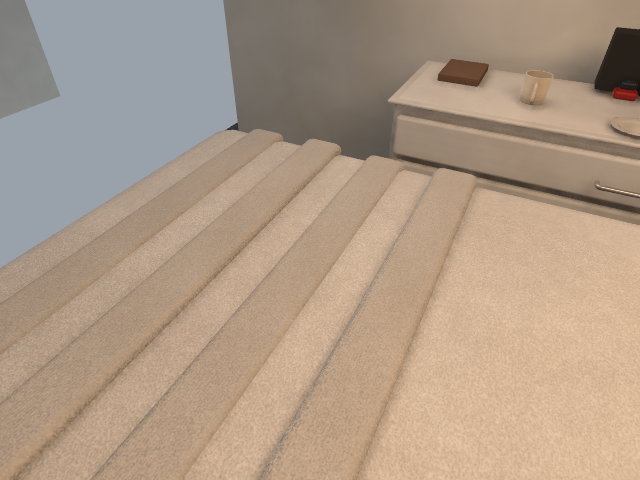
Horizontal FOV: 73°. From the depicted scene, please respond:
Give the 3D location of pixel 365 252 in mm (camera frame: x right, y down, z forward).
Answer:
(107, 30, 1018)

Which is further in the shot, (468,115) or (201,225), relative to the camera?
(468,115)

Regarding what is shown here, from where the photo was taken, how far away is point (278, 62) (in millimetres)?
2435

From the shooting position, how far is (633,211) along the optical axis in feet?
4.676

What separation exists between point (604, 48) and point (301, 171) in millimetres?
1411

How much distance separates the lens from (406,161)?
1.683 m

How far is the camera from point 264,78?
253.5 centimetres

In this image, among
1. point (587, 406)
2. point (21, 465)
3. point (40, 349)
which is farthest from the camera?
point (40, 349)

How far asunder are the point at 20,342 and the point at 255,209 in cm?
57.0

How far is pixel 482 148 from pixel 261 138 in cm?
76.8

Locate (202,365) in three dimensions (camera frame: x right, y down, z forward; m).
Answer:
(-0.207, 0.221, 0.760)

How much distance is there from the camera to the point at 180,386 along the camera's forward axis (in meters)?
0.728

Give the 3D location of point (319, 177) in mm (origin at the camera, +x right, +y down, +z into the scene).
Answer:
(-1, -186, 1287)

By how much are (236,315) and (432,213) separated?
22.28 inches

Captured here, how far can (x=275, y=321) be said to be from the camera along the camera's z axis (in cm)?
83.9

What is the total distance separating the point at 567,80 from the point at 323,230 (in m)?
1.348

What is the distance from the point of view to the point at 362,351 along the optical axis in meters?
0.774

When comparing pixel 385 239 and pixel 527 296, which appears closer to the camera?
pixel 527 296

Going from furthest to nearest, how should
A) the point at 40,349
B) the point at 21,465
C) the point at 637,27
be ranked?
the point at 637,27 > the point at 40,349 > the point at 21,465

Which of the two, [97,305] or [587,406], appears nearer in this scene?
[587,406]

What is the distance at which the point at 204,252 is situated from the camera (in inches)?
38.74

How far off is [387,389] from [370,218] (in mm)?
507

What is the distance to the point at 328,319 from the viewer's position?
0.857 metres
